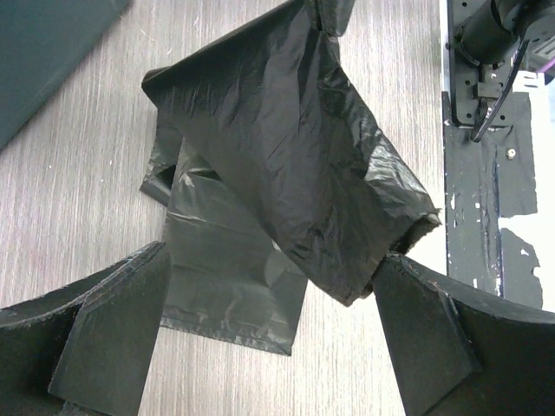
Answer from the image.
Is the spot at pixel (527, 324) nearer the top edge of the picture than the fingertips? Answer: no
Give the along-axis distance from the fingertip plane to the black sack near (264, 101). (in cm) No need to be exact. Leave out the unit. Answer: 8
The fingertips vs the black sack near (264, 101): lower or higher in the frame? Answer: lower
